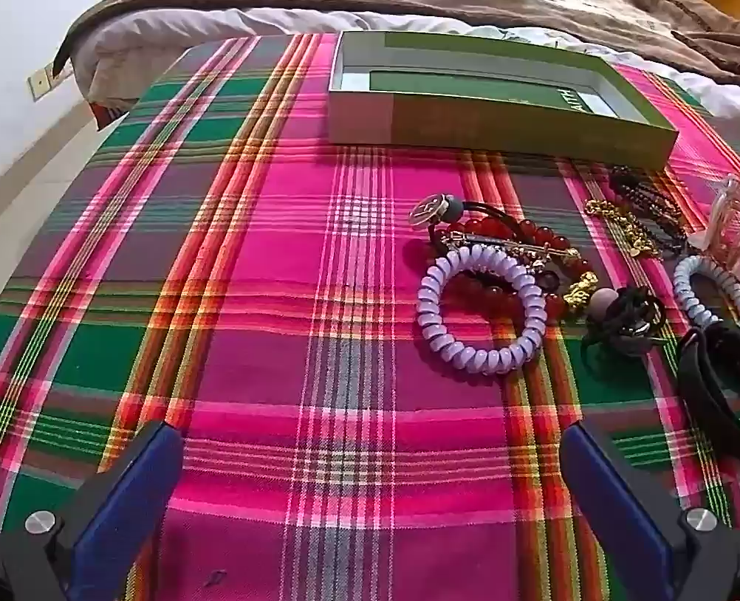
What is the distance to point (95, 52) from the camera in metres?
0.64

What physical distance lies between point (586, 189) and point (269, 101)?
233 mm

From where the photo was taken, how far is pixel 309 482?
0.447 feet

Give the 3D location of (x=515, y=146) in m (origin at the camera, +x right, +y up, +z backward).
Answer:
(0.093, 0.098, -0.268)

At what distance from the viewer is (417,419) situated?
0.15 metres

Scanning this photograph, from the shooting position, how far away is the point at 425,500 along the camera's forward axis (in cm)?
13.3

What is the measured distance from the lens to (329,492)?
0.441ft

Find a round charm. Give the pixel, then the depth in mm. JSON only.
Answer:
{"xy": [622, 321], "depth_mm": 163}

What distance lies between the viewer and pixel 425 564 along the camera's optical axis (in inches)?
4.68

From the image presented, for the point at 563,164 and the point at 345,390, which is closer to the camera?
the point at 345,390

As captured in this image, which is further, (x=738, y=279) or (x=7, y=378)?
(x=738, y=279)

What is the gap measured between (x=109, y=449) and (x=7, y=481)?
50mm

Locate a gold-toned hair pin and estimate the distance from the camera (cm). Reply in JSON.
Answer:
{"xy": [497, 244], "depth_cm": 19.3}

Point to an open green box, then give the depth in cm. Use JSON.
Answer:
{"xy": [490, 107], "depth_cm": 24.7}

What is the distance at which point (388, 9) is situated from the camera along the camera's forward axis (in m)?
0.68

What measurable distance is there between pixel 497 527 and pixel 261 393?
3.64 inches

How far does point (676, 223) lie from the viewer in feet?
0.74

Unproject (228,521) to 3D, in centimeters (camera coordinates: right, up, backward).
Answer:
(-4.4, -6.9, -12.5)

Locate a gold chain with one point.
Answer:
(622,218)

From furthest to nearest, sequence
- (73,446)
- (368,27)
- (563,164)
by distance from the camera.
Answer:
1. (368,27)
2. (563,164)
3. (73,446)

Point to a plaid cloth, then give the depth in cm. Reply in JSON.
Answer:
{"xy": [305, 232], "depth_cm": 21.4}

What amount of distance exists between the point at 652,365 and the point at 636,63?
0.73 m
